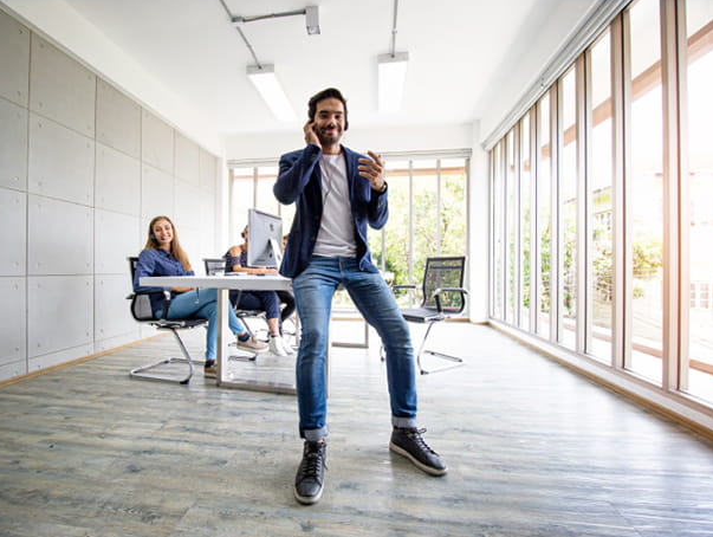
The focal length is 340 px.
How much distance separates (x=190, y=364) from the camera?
2579 mm

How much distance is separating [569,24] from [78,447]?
14.8 feet

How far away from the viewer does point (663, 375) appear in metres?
2.09

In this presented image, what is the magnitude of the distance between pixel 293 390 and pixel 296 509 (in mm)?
1146

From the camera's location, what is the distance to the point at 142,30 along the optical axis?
11.1ft

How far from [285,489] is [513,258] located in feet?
14.1

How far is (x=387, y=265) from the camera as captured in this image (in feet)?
20.1

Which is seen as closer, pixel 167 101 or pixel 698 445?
pixel 698 445

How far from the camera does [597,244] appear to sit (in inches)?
112

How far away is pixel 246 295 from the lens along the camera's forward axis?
3467mm

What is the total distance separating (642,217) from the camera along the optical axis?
2396mm

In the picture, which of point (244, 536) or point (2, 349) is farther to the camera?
point (2, 349)

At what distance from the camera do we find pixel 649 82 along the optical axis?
2321mm

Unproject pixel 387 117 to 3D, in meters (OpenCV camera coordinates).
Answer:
(0.48, -2.39, 5.39)

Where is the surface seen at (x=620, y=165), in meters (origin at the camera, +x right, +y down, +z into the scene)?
(1.94, -0.76, 2.51)

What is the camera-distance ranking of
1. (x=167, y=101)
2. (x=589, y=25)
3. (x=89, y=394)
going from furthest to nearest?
(x=167, y=101), (x=589, y=25), (x=89, y=394)

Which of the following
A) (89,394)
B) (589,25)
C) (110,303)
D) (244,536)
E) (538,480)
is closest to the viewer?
(244,536)

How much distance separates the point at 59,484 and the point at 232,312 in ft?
6.05

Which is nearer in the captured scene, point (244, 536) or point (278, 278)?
point (244, 536)

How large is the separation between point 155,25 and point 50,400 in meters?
3.45

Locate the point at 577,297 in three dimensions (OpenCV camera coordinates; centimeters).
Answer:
(196, 26, 302)

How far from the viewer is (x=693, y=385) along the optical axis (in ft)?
6.56

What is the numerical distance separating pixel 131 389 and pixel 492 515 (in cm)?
242
